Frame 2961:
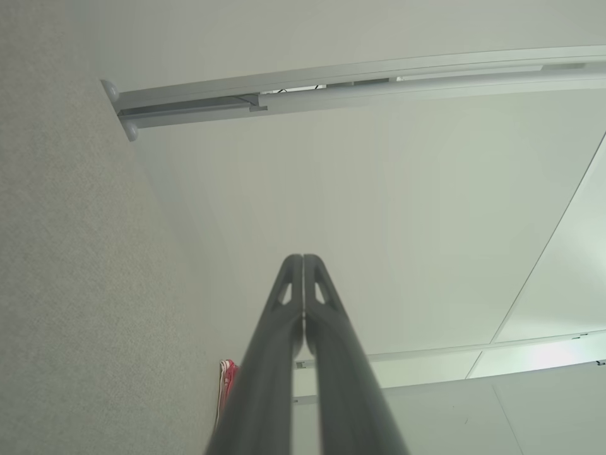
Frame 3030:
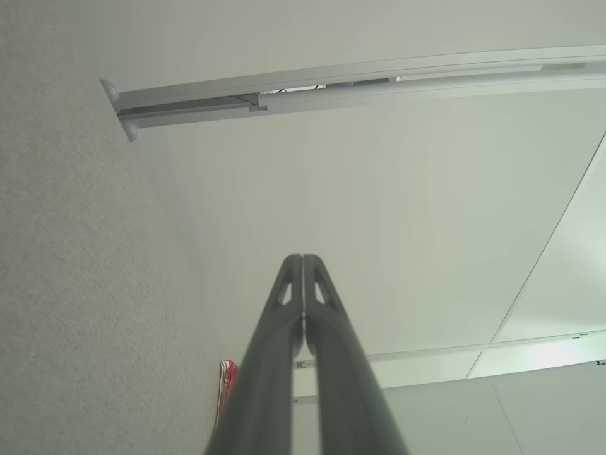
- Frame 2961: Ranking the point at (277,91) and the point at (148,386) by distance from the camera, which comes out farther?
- Of the point at (277,91) and the point at (148,386), the more remote from the camera is the point at (277,91).
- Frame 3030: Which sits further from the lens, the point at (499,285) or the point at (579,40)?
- Comparing the point at (579,40) with the point at (499,285), the object at greater depth is the point at (499,285).
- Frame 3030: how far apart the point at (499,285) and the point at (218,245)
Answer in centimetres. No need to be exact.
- Straight-line distance, the point at (499,285) to the point at (218,245): 88 centimeters.
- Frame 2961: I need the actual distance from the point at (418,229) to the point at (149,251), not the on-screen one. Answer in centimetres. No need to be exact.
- Straight-line distance, the point at (418,229) to the point at (149,251): 66 centimeters.
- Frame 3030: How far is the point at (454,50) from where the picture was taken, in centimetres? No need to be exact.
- The z-distance from the camera to the point at (454,50) is 55 centimeters.
